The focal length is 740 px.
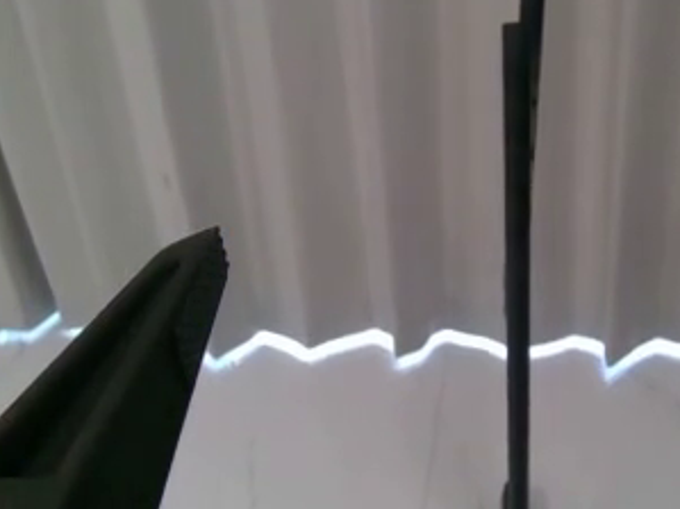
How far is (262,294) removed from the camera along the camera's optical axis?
1608 millimetres

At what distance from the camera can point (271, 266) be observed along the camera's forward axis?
157.2 cm

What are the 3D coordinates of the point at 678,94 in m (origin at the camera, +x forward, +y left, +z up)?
(1.181, -0.572, 0.271)

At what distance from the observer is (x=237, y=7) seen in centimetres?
132.8

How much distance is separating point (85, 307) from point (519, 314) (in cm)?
124.0

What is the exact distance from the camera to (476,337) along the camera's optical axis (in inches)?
59.50

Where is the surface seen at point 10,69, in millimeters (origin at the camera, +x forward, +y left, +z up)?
(1504, 615, 350)

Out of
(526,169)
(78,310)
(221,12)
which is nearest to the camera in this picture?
(526,169)

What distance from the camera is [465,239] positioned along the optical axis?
56.14 inches

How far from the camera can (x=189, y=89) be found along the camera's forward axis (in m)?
1.43

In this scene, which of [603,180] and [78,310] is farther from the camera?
[78,310]

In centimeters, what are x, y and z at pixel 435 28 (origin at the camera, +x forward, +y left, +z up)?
(125.5, -16.6, 38.5)

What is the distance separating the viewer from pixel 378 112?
1.34 meters

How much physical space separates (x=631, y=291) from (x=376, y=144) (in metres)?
0.57

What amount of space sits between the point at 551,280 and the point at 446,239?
0.726ft

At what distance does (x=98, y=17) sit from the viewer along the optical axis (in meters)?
1.42

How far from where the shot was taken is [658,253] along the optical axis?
4.367ft

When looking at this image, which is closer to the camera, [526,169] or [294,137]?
[526,169]

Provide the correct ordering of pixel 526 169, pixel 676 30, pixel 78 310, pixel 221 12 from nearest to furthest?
pixel 526 169 → pixel 676 30 → pixel 221 12 → pixel 78 310

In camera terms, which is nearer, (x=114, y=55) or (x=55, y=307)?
(x=114, y=55)

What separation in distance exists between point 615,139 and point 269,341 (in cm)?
80.6

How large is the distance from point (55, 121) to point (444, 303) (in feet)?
2.77

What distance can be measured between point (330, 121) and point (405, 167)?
0.16 meters
